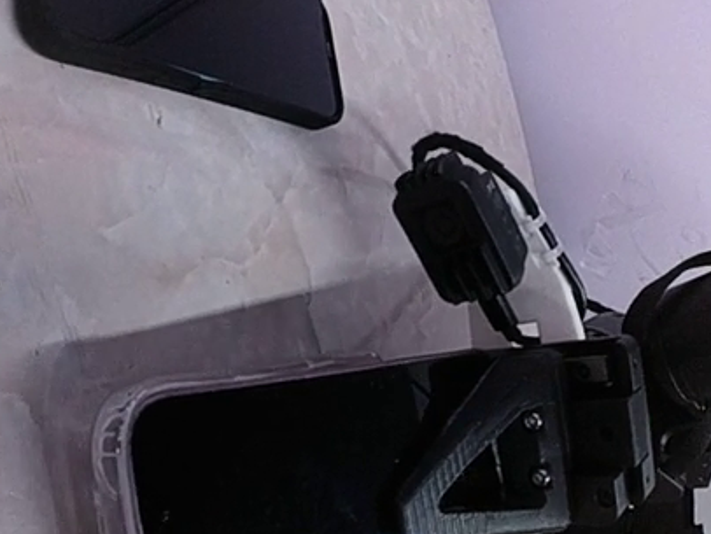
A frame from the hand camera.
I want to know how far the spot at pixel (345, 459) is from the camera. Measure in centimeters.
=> 16.4
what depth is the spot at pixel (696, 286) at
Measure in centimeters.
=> 25.6
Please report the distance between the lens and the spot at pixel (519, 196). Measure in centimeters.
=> 22.9
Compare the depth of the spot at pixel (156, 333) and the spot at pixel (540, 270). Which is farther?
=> spot at pixel (540, 270)
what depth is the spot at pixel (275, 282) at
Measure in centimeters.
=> 21.5
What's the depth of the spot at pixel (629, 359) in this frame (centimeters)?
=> 20.6
